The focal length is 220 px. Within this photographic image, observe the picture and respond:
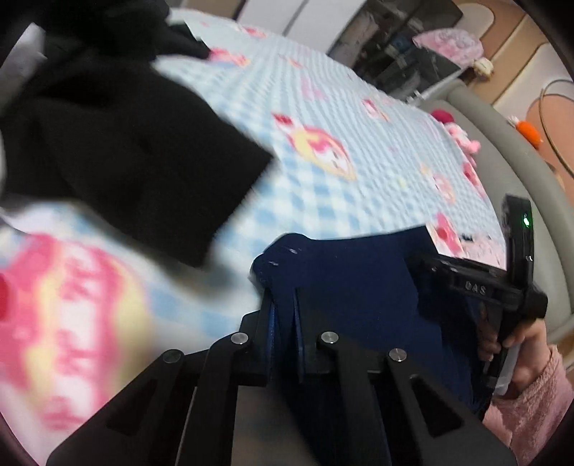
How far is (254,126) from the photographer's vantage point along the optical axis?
0.242 metres

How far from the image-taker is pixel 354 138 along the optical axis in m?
0.384

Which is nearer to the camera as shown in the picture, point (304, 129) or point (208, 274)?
point (208, 274)

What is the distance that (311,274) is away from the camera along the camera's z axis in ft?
0.522

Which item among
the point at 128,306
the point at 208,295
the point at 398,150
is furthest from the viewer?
the point at 398,150

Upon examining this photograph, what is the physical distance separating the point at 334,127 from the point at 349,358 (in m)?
0.399

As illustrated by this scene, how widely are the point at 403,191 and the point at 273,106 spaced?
268mm

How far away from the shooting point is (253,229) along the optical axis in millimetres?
161

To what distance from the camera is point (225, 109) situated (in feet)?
0.782

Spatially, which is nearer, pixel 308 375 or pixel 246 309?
pixel 308 375

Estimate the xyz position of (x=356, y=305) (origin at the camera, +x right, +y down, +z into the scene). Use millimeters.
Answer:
(60, 53, 165)

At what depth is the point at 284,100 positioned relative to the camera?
1.112ft

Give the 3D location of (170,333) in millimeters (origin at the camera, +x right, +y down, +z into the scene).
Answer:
(-58, 49, 97)

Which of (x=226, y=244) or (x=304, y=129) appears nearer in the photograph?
(x=226, y=244)

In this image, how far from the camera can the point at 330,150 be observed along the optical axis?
0.968 feet

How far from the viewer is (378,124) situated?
1.882 feet

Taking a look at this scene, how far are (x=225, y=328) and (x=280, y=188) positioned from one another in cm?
13.1

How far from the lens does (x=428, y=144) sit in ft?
2.191

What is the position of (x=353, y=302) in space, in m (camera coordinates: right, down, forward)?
(0.056, 0.050, 0.165)

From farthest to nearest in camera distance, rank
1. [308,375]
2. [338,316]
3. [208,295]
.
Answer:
[338,316], [208,295], [308,375]

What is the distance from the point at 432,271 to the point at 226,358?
20.8 centimetres

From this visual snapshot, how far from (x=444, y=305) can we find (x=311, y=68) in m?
0.854

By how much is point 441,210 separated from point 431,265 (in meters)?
0.305
